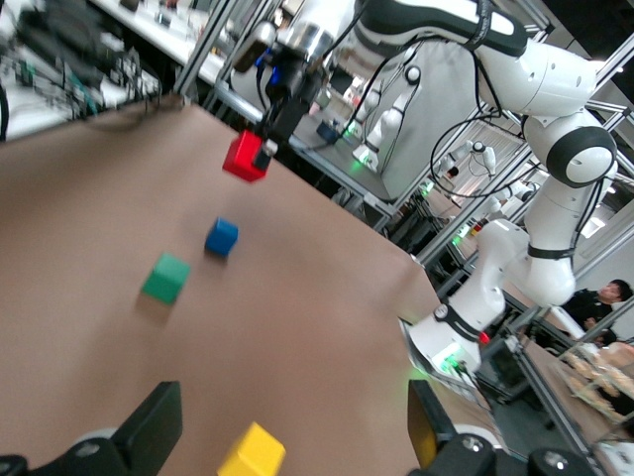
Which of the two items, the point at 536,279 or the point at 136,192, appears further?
the point at 536,279

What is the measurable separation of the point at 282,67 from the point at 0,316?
50.6 centimetres

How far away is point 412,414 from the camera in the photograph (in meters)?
0.144

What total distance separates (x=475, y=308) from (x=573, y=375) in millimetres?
1277

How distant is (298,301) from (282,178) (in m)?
0.719

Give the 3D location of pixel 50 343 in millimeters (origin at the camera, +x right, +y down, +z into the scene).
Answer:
(-316, 118, 444)

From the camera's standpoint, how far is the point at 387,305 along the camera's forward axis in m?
1.151

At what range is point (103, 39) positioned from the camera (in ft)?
3.965

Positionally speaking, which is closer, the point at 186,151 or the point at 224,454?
the point at 224,454

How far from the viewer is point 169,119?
122.0cm

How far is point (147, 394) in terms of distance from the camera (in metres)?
0.471

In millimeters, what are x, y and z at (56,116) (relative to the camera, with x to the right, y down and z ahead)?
(-566, -270, 817)

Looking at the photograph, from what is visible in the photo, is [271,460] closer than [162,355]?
Yes

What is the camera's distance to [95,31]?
116.5cm

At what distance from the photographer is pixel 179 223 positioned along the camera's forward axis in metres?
0.802

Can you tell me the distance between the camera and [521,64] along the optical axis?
24.89 inches

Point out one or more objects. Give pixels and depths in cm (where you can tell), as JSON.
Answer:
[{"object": "blue cube", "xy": [221, 235], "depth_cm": 78.4}, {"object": "red block", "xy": [244, 157]}]

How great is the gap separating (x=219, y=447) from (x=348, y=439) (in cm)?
23.7
